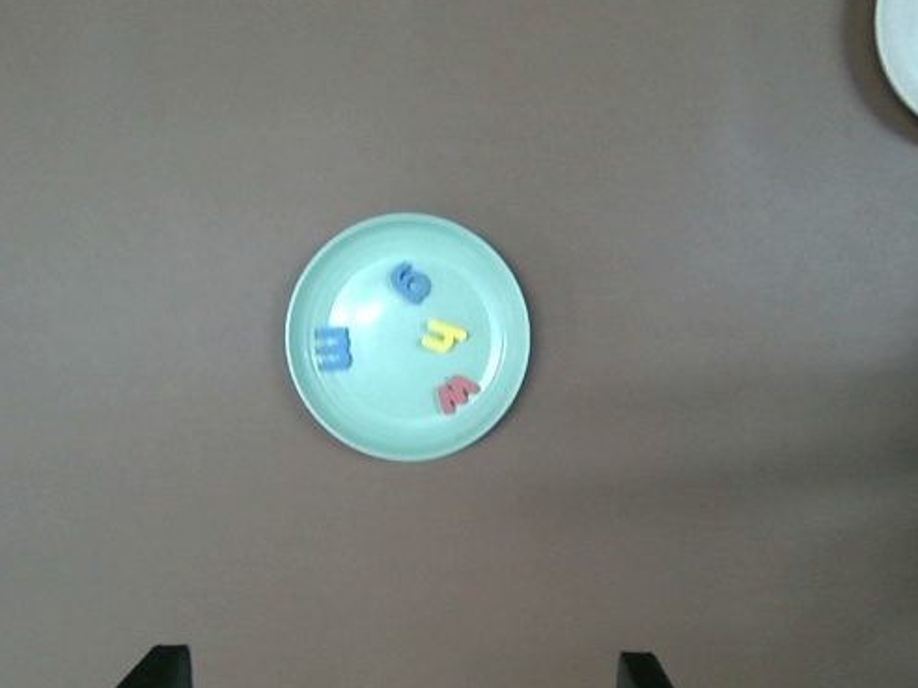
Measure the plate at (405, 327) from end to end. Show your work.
True size ~ 20.0 cm
Endpoints: (407, 215), (407, 459)
Apparent size = 459 - 215 = 244 px
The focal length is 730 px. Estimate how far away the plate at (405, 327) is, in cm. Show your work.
Distance = focal length * true size / apparent size = 730 * 20.0 / 244 = 59.8 cm
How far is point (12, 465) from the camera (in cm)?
62.4
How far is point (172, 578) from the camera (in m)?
0.637
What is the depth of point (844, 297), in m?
0.613
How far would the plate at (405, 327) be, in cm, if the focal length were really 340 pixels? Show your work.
Distance = focal length * true size / apparent size = 340 * 20.0 / 244 = 27.9 cm
